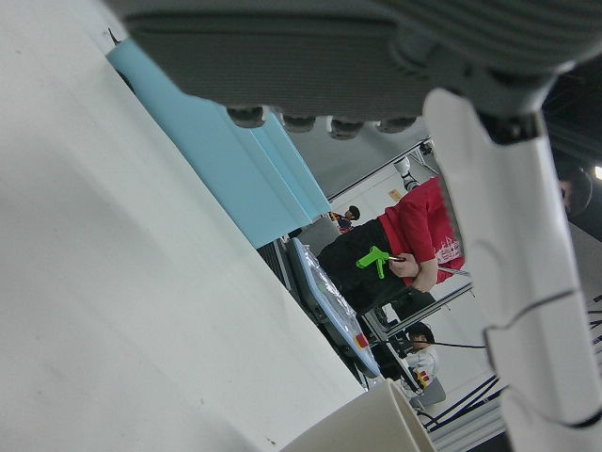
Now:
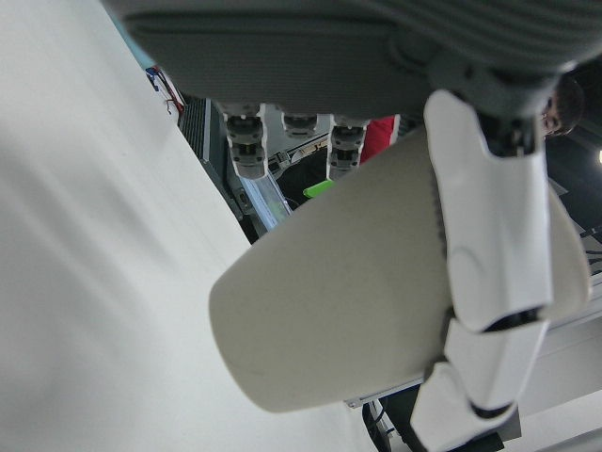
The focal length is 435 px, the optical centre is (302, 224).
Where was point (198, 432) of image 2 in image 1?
out of view
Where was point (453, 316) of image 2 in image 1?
on the gripper
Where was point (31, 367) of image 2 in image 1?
out of view
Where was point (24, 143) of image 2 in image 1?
[265, 376]
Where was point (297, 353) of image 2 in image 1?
out of view
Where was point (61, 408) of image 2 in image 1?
out of view
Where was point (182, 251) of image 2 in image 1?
[322, 397]
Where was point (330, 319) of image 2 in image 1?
out of view
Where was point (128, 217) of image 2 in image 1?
[300, 390]
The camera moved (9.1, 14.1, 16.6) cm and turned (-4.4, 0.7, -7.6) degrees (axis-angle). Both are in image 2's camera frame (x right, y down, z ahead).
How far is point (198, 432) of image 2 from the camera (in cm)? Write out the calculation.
In image 1: out of view, so can't triangulate
Depth ≈ 27.3 cm
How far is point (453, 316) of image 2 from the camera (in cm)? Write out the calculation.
In image 1: it moves with the camera, so can't triangulate
Depth ≈ 9.4 cm
